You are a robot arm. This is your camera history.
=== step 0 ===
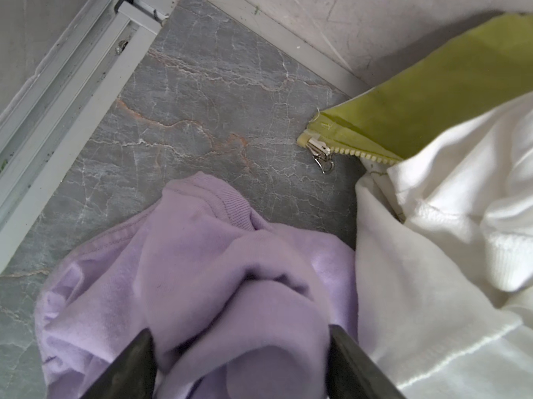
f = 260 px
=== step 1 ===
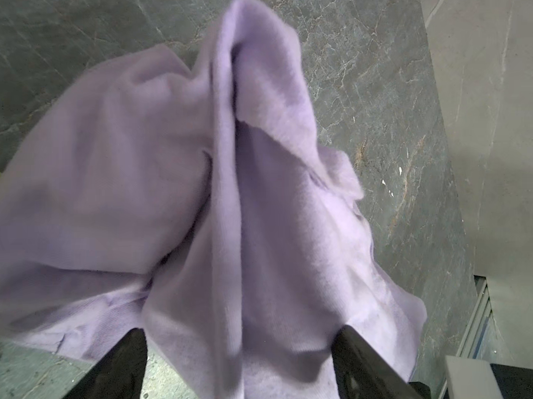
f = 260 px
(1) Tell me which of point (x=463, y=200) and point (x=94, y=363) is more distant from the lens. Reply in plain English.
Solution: From the camera's viewpoint, the farther of point (x=463, y=200) and point (x=94, y=363) is point (x=463, y=200).
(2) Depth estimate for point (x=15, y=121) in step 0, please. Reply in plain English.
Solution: The z-distance from the camera to point (x=15, y=121) in step 0 is 17.8 cm.
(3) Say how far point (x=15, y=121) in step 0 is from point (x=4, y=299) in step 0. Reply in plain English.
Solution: From point (x=15, y=121) in step 0 to point (x=4, y=299) in step 0 it is 12.9 cm.
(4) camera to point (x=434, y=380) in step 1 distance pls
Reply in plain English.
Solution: Point (x=434, y=380) in step 1 sits 39.4 cm from the camera.
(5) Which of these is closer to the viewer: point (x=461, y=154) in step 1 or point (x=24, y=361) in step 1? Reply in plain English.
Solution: Of point (x=461, y=154) in step 1 and point (x=24, y=361) in step 1, nearest the camera position is point (x=24, y=361) in step 1.
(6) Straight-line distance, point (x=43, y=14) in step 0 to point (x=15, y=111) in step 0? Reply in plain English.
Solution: The distance separating point (x=43, y=14) in step 0 and point (x=15, y=111) in step 0 is roughly 7.1 cm.
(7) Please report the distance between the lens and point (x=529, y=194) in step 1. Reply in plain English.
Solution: The depth of point (x=529, y=194) in step 1 is 48.2 cm.
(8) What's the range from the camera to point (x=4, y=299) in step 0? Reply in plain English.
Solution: Point (x=4, y=299) in step 0 appears at a camera distance of 12.8 cm.
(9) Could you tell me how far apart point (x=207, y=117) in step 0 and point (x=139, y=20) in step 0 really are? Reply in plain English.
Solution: A string stretched from point (x=207, y=117) in step 0 to point (x=139, y=20) in step 0 would measure 9.3 cm.
